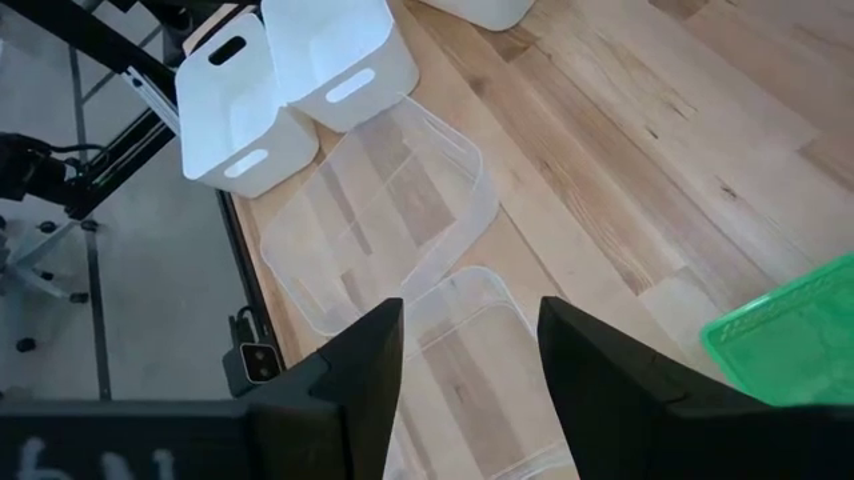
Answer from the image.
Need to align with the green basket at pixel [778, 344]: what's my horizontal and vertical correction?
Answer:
Right by 22.0 cm, down by 10.9 cm.
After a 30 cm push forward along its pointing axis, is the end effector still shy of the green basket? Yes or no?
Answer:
No.
